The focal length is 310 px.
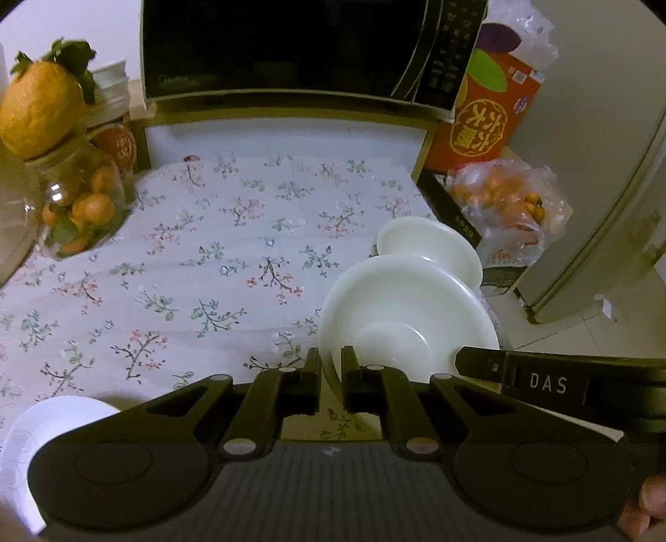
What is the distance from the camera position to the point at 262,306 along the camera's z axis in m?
0.280

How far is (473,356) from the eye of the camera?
0.551 feet

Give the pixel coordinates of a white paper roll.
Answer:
[45, 434]

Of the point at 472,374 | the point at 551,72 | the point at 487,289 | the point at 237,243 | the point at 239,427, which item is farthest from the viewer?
the point at 487,289

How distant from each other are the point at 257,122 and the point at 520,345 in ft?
2.599

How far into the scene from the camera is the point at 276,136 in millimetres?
436

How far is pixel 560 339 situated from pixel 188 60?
3.567 ft

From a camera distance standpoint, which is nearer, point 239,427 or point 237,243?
point 239,427

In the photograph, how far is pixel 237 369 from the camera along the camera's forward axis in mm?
236

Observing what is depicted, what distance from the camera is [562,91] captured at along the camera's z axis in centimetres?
46.1

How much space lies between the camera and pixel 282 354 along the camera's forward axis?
0.253 m

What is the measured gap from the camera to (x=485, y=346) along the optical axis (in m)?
0.179

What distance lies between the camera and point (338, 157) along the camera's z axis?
19.07 inches

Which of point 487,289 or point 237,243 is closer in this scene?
point 237,243

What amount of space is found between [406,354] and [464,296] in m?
0.055

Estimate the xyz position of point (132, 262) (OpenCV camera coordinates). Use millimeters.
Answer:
(-208, -21, 279)

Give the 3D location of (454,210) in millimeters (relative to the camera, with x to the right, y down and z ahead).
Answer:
(272, -157, 623)

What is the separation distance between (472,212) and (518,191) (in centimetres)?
11.9
